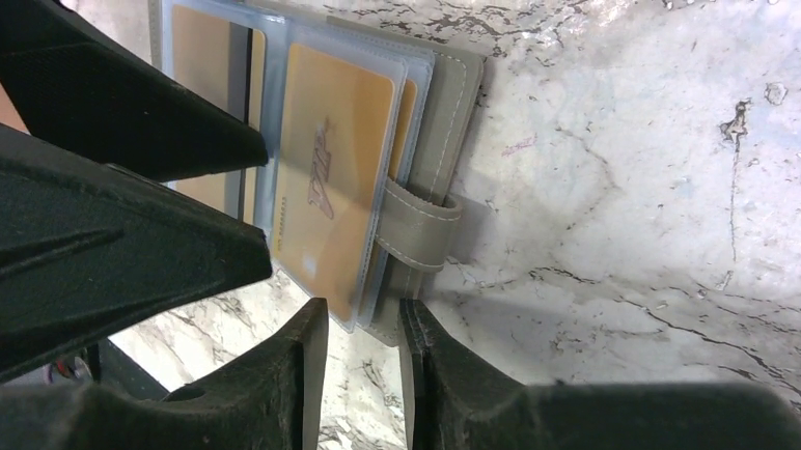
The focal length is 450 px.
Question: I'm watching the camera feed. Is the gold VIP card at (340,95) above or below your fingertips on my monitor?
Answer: above

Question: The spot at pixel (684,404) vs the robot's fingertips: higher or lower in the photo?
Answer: lower

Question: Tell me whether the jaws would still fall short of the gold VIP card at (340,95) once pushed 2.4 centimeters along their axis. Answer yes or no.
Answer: yes

